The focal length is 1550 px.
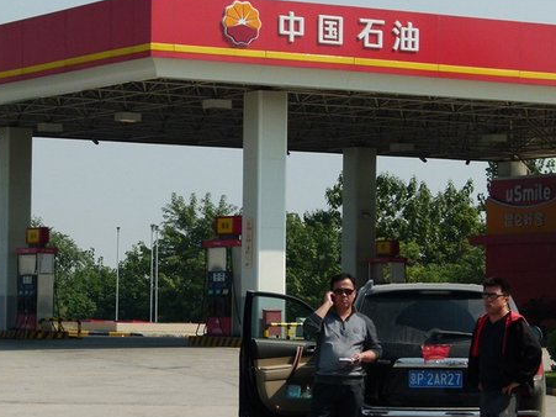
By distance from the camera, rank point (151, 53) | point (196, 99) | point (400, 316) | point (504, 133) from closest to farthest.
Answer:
point (400, 316) < point (151, 53) < point (196, 99) < point (504, 133)

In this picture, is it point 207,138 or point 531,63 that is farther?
point 207,138

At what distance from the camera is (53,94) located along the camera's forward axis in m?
38.0

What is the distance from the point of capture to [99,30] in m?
35.6

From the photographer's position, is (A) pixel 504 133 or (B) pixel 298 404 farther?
(A) pixel 504 133

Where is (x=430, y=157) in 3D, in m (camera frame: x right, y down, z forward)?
(5.57, -1.86, 56.68)

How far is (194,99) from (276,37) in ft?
20.7

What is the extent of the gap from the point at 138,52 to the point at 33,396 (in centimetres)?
1305

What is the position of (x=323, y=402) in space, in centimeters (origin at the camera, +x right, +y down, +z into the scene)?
(36, 154, 1228)

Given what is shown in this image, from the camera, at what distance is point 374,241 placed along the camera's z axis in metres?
51.5

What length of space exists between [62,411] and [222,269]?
20342 millimetres

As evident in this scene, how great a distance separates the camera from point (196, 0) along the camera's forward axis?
114 ft

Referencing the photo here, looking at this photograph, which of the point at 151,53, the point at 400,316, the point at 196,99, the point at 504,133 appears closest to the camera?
the point at 400,316

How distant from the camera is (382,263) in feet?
164

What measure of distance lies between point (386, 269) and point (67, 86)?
656 inches

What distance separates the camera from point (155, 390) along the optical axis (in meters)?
24.4

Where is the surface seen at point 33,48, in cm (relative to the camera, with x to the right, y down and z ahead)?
(-596, -390, 3789)

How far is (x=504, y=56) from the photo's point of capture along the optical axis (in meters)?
37.9

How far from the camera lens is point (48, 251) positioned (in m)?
44.2

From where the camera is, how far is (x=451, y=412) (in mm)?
12535

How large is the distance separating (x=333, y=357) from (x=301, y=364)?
151 cm

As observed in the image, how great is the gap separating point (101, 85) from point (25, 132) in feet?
33.9
